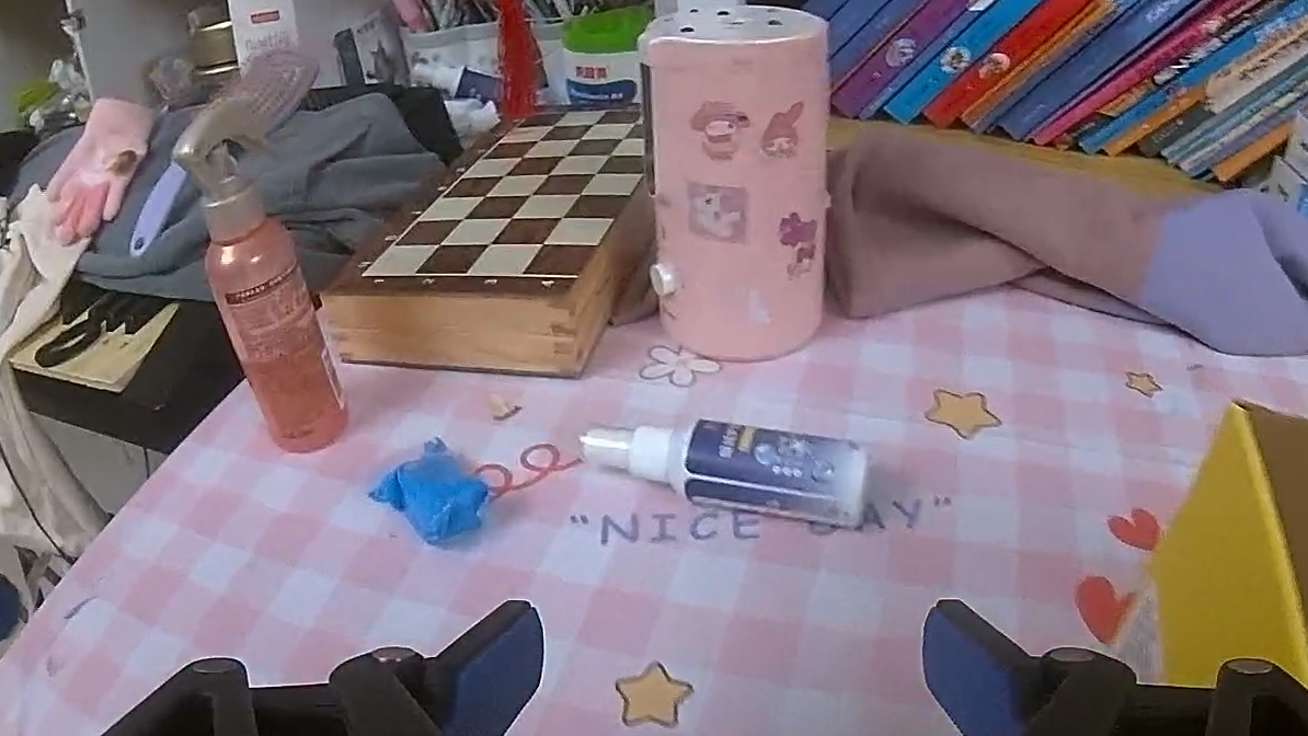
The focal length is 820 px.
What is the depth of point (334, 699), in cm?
8.3
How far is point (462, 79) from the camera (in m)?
0.683
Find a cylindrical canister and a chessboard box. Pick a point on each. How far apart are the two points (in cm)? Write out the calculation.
Cylindrical canister: pixel (734, 83), depth ≈ 32.7 cm
Chessboard box: pixel (484, 276), depth ≈ 39.4 cm
Difference across the image ≈ 14.3 cm
Depth difference = 39.4 − 32.7 = 6.7 cm
Straight-line distance = √(difference across the image² + depth difference²) = √(14.3² + 6.7²) = 15.8 cm
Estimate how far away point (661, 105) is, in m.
0.341
